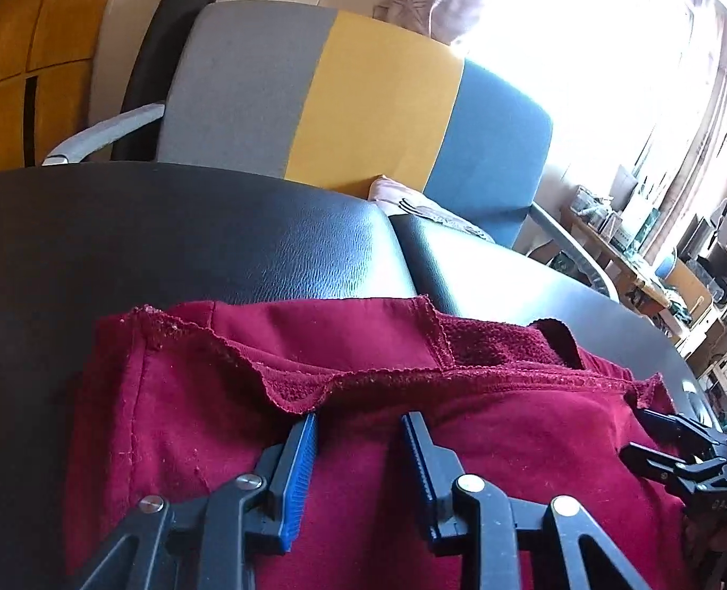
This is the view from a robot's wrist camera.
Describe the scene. Dark gripper jaws are at a piece of dark red fabric in front of a black surface. Behind it stands a chair with a grey, yellow and blue back. Bright light comes in from a window, and a cluttered desk is visible on the right.
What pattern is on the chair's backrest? Stripes
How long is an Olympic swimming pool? 50 metres
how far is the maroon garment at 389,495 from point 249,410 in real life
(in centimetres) Approx. 6.1 centimetres.
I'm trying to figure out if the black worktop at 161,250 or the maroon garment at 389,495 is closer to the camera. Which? The maroon garment.
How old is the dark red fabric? I can't tell its age from a photo.
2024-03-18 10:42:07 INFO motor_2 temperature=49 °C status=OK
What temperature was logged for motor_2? The log gives motor_2's temperature as 49 °C.
